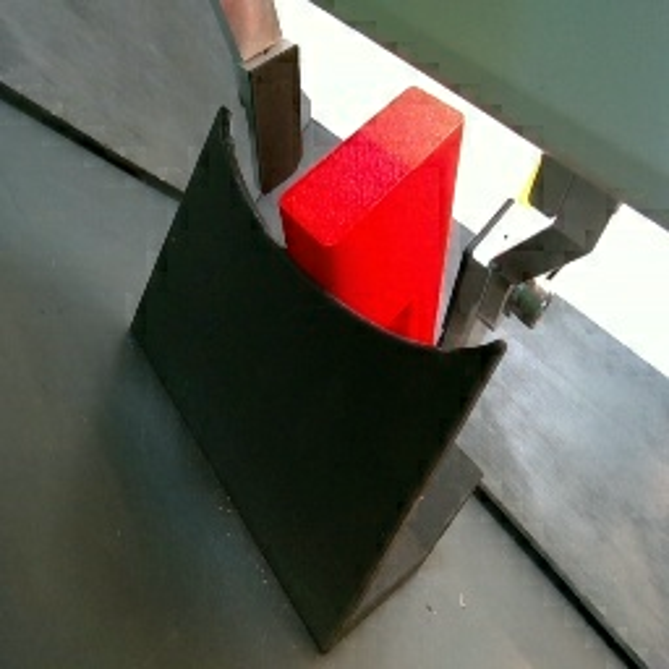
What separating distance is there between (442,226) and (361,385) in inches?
2.87

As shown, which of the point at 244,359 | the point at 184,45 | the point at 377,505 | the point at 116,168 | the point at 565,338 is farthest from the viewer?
the point at 184,45

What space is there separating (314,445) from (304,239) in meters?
0.04

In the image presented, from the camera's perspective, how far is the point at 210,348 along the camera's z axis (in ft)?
0.46

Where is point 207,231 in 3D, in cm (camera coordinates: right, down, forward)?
(-4.2, -2.8, 14.6)

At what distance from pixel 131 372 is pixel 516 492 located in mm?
267

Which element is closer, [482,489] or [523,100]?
[523,100]

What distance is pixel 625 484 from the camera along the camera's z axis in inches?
11.81

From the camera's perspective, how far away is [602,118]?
6.2 cm

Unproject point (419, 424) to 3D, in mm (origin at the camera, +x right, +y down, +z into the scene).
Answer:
(23, 16, 100)

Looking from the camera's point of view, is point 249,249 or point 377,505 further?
point 249,249

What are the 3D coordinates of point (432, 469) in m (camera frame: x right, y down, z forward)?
(0.025, 0.024, 0.098)

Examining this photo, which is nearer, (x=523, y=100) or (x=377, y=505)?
(x=523, y=100)

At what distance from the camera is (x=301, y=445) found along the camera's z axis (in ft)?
0.38

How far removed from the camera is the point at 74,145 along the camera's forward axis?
1.000ft

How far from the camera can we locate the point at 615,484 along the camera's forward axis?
0.30 metres

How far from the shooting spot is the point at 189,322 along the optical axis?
0.15 metres

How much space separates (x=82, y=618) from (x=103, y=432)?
0.148 ft

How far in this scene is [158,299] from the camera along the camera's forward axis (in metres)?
0.16

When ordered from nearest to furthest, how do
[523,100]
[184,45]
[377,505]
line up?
1. [523,100]
2. [377,505]
3. [184,45]

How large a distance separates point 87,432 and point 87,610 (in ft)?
0.14

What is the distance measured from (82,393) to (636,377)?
41.8 cm

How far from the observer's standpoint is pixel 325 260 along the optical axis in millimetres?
117
